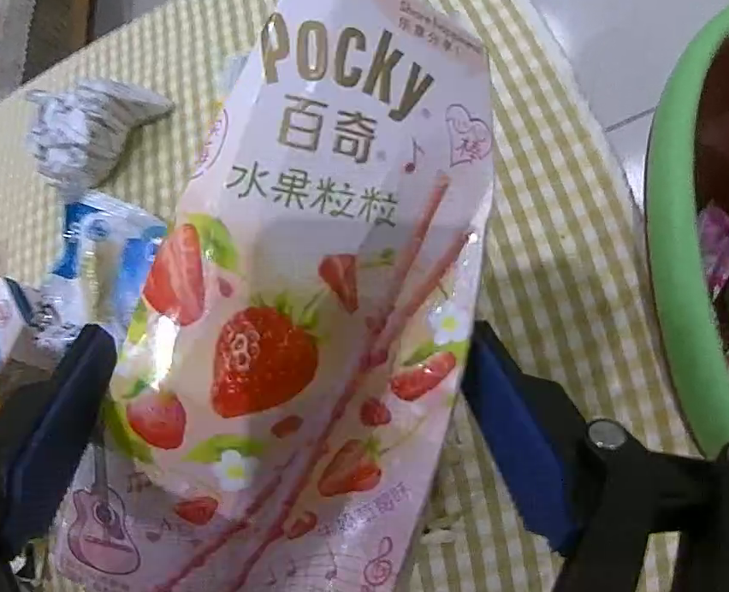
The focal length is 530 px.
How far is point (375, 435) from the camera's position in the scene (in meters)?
0.110

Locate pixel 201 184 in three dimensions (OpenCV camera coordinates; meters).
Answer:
(-0.031, -0.021, 0.096)

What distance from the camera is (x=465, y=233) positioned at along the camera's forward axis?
4.44 inches

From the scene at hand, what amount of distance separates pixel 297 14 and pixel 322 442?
0.287 ft

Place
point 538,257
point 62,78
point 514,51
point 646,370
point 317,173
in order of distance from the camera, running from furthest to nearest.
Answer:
point 62,78 → point 514,51 → point 538,257 → point 646,370 → point 317,173

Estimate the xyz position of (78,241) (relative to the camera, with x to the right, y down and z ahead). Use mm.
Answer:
(-141, -23, 234)

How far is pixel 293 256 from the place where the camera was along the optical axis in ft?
0.319

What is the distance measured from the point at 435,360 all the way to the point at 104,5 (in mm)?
1354

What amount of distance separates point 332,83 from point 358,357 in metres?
0.055

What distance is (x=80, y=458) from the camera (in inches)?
3.53

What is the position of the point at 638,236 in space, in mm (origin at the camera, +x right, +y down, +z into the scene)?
(112, -19, 193)

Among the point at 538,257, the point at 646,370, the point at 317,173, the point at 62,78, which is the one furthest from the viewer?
the point at 62,78

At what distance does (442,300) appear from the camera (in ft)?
0.364

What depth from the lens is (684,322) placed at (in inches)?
5.99

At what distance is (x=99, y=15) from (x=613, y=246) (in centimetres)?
130.6

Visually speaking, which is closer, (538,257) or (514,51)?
(538,257)

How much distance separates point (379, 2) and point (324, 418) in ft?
0.289

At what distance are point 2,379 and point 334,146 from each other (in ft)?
0.723

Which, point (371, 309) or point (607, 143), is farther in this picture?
point (607, 143)

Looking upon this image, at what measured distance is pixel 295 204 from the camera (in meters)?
0.096

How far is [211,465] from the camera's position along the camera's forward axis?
0.097 metres

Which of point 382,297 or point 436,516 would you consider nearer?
point 382,297

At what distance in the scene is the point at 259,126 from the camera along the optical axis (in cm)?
9.4
